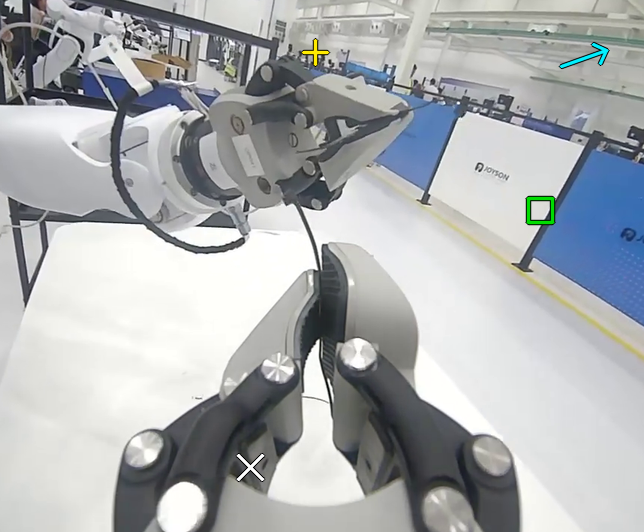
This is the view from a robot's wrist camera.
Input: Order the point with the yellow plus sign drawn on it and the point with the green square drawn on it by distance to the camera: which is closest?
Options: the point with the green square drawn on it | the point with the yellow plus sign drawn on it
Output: the point with the green square drawn on it
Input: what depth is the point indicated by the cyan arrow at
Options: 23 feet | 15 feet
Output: 15 feet
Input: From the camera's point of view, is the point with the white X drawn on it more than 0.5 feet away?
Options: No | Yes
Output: No
